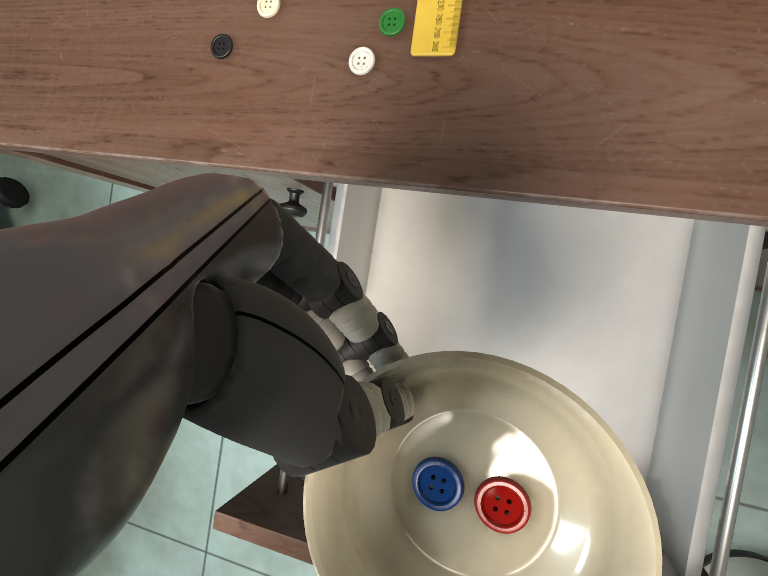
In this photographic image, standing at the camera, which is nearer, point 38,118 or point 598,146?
point 598,146

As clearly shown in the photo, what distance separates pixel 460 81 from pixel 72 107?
0.372 m

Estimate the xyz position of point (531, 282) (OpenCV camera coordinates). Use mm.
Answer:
(182, -7, 533)

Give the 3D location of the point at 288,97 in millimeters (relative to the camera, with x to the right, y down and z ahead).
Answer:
(-79, -157, 356)

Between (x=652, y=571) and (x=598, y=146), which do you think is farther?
(x=598, y=146)

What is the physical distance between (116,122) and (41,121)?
0.094m

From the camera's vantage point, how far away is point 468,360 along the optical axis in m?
0.148

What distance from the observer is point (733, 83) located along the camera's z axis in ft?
0.895

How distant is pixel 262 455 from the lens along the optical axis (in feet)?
4.312

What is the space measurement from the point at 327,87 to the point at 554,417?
301 mm

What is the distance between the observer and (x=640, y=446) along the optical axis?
0.500 meters

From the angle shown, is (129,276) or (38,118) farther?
(38,118)

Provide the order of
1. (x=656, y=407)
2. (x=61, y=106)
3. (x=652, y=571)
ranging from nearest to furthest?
(x=652, y=571), (x=61, y=106), (x=656, y=407)

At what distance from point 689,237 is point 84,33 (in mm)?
664

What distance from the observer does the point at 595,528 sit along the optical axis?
0.155 metres

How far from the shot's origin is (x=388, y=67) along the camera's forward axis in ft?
1.094

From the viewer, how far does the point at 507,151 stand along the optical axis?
30.9 centimetres

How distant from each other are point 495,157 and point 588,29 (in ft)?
0.339

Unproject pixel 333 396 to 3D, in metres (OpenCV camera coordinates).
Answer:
(-0.011, 0.023, 0.093)

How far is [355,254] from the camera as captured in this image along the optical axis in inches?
20.78

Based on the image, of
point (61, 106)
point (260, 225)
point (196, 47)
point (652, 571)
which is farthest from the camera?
point (61, 106)

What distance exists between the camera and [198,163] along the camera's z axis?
1.247 feet

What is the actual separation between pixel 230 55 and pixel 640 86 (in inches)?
12.62
